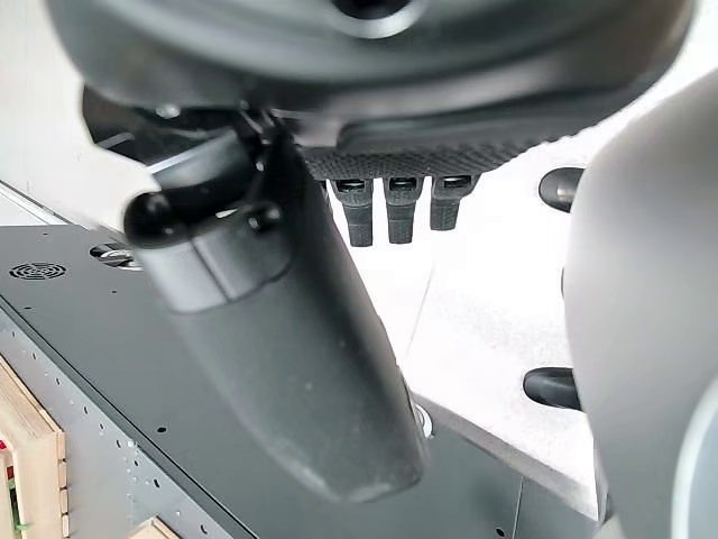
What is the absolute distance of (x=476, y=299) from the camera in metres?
0.619

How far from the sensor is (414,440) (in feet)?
0.294

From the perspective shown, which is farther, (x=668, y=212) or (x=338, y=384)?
(x=668, y=212)

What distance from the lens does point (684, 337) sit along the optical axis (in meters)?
0.128

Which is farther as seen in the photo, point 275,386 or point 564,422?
point 564,422

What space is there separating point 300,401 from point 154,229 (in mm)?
40

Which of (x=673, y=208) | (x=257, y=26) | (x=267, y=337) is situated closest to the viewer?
(x=257, y=26)

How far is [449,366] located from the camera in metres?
0.665

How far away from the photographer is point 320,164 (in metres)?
0.072

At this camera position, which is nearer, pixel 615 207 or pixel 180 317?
pixel 180 317

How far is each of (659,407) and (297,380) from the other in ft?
0.505

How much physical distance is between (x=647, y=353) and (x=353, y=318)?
14.5cm

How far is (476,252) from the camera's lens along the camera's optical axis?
59.7cm

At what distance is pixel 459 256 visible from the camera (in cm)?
60.7

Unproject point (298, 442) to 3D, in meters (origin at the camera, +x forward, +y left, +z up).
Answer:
(0.069, 0.011, -0.033)

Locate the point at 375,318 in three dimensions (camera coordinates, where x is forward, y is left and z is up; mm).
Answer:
(77, -5, -8)

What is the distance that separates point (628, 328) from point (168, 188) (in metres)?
0.143

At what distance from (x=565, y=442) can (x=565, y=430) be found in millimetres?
19

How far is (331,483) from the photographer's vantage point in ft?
0.247

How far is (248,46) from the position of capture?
0.131 feet

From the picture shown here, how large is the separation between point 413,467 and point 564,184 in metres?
0.577

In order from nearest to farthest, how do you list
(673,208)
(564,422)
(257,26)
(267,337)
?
(257,26) → (267,337) → (673,208) → (564,422)

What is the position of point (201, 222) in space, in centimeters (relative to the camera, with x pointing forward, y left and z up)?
(5.1, 2.3, 0.9)
